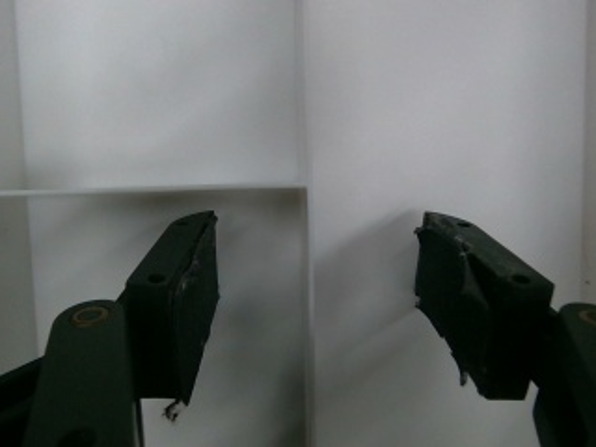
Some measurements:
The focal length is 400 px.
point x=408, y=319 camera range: 12.5 centimeters.
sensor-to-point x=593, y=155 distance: 12.2 centimeters.
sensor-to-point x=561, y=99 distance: 12.1 centimeters.
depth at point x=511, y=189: 12.3 centimeters.
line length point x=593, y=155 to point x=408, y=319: 7.3 centimeters.
